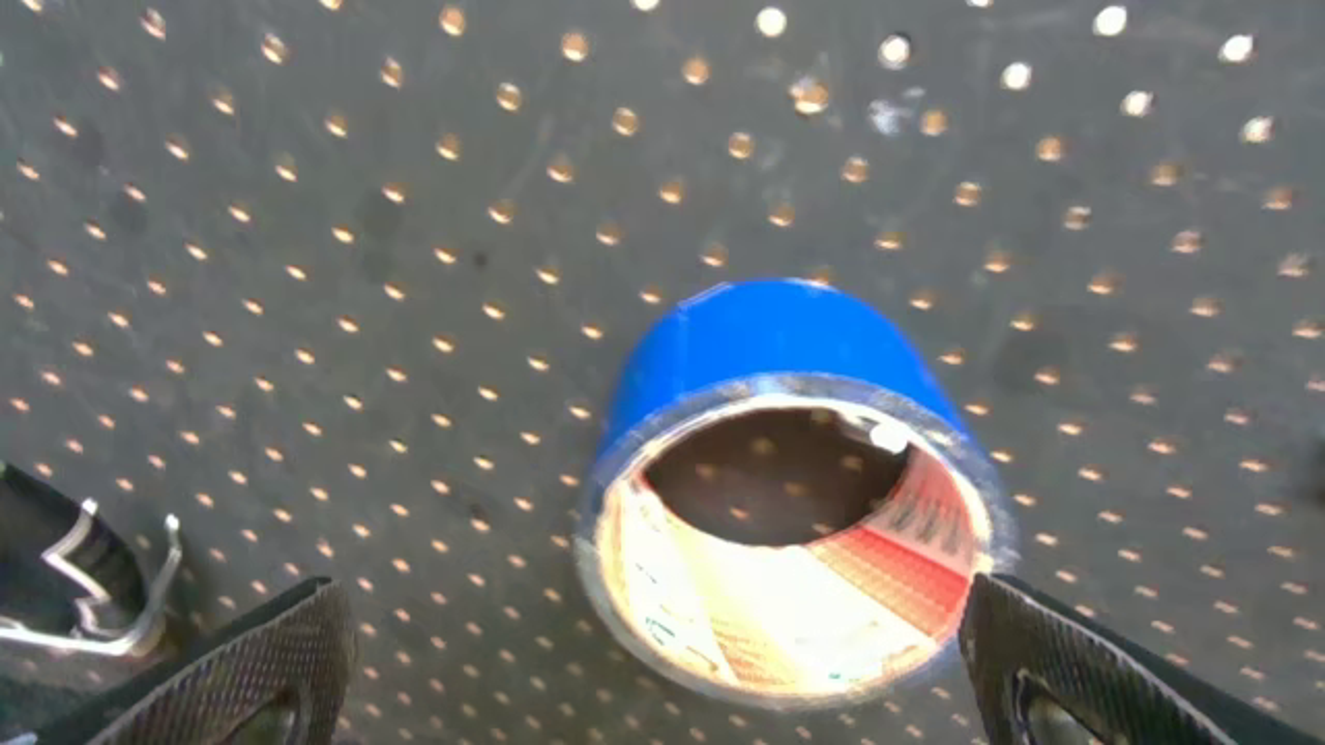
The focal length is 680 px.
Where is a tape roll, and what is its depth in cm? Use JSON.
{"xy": [798, 524], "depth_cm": 20.0}
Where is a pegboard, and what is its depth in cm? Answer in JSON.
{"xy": [365, 207], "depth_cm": 16.3}
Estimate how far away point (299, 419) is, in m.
0.20
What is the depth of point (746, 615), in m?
0.18
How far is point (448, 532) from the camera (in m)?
0.22
